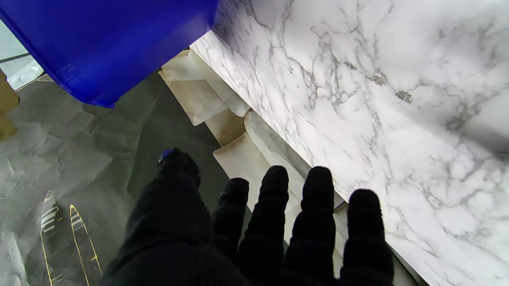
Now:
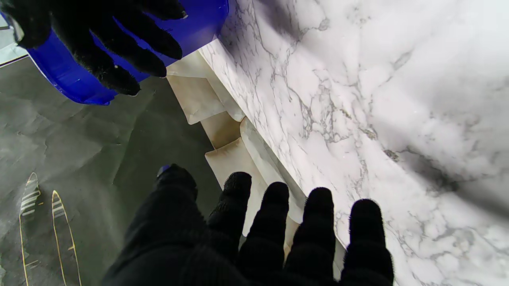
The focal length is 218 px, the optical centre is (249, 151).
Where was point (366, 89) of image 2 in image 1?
[368, 29]
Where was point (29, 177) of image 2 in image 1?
[46, 195]
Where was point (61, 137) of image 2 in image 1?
[72, 153]
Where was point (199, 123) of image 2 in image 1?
[204, 123]
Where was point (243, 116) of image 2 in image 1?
[246, 111]
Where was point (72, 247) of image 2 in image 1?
[94, 257]
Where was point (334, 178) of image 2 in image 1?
[346, 145]
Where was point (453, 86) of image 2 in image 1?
out of view
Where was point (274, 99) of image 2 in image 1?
[275, 76]
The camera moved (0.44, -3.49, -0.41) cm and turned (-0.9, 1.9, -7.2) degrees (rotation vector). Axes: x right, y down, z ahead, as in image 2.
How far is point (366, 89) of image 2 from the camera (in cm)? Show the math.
In image 1: (368, 29)
Lens distortion: small
With the camera's turn undone = (368, 29) rotated by (0.9, -1.9, 7.2) degrees = (374, 42)
Disparity in y = 42 − 89 = -47 px
Pixels from centre = 42 − 151 = -109 px
Depth = (focal length × move down − pixels from centre × move ahead) / disparity = (218 × (-3.49) − (-109) × (-0.41)) / (-47) = (-760.82 − 44.69) / (-47) = -805.51 / (-47) = 17.1 cm
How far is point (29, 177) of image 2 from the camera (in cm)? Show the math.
In image 1: (46, 195)
Lens distortion: small
With the camera's turn undone = (46, 195) rotated by (0.9, -1.9, 7.2) degrees = (29, 166)
Disparity in y = 166 − 177 = -11 px
Pixels from centre = 166 − 151 = 15 px
Depth = (focal length × move down − pixels from centre × move ahead) / disparity = (218 × (-3.49) − 15 × (-0.41)) / (-11) = (-760.82 − (-6.15)) / (-11) = -754.67 / (-11) = 68.6 cm
